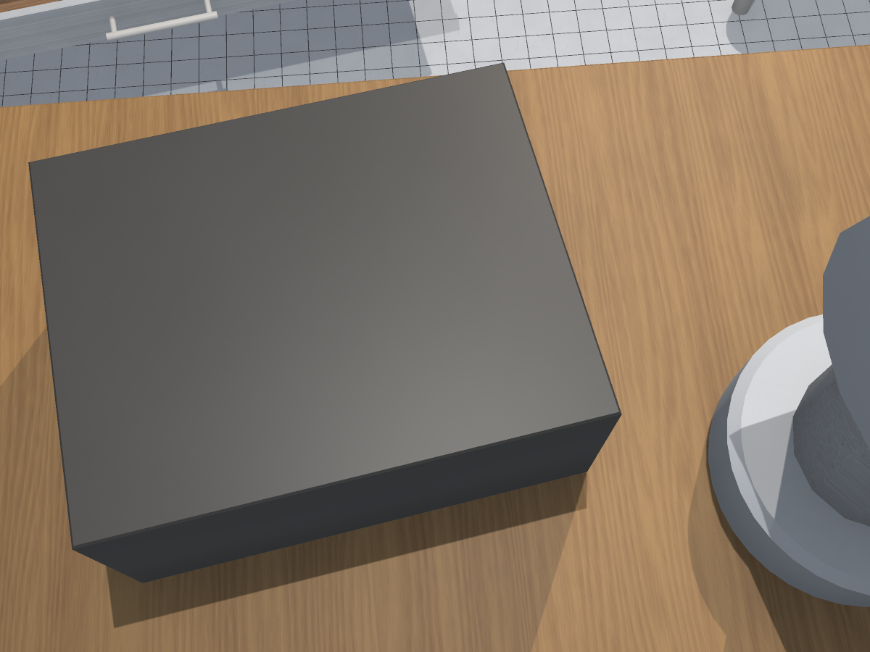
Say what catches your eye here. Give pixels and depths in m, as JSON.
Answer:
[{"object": "box", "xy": [310, 324], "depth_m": 0.326}]

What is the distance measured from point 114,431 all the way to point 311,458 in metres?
0.063

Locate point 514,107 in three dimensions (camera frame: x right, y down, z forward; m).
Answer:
(0.029, -0.079, 0.358)

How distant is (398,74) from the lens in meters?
1.573

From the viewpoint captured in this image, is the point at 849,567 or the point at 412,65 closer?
the point at 849,567

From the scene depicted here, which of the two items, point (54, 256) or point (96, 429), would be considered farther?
point (54, 256)

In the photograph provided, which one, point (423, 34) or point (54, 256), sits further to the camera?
point (423, 34)

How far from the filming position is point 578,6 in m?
1.623

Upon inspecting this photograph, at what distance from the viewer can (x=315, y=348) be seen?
0.323 meters

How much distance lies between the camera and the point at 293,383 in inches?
12.55

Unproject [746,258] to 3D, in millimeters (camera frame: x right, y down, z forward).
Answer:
(133, -29, 423)

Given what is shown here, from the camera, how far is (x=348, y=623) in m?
0.367

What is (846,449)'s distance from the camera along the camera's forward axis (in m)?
0.317

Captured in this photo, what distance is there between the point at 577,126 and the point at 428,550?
20.1cm

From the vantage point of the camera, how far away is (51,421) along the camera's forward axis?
1.301 ft

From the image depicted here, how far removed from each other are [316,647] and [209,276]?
14.3cm

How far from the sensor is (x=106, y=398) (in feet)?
1.040

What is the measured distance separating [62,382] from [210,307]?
0.173 feet
